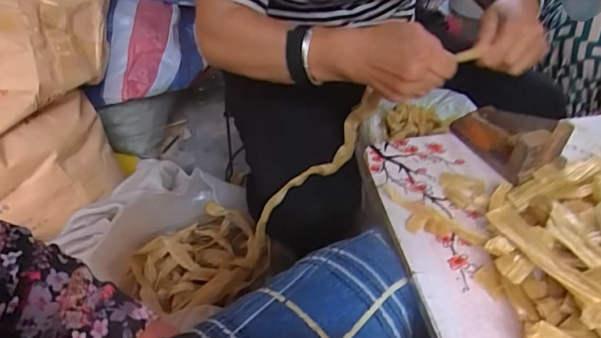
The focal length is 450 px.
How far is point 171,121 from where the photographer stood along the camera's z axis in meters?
1.29

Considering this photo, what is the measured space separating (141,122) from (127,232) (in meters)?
0.44

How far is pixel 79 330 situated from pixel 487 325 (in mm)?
294

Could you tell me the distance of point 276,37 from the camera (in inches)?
21.97

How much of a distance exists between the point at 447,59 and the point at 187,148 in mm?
902

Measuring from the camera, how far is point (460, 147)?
0.52 metres

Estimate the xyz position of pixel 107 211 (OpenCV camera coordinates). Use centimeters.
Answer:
(-37.9, 8.4, 88.8)

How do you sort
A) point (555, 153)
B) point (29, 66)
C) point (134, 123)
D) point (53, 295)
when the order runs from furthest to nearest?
point (134, 123), point (29, 66), point (555, 153), point (53, 295)

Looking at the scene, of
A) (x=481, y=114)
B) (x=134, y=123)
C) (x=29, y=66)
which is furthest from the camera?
(x=134, y=123)

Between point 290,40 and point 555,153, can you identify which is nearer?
point 555,153

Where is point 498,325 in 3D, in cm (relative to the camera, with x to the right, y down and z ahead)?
(15.7, 12.4, 35.8)

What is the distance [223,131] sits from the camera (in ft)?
4.48

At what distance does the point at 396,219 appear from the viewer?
44.0 cm

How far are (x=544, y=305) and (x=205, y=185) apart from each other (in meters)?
0.64

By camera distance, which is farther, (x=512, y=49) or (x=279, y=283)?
(x=512, y=49)

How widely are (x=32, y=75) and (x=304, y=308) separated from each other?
69.1 cm

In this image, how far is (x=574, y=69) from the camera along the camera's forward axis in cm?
104.3

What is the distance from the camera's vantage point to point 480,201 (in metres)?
0.46

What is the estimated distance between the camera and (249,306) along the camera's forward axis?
0.40 m

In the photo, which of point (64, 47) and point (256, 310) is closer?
point (256, 310)

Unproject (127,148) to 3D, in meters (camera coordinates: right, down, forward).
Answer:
(-0.442, -0.052, 1.158)

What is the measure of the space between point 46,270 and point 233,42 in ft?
1.24

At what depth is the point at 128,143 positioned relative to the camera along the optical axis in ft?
3.77
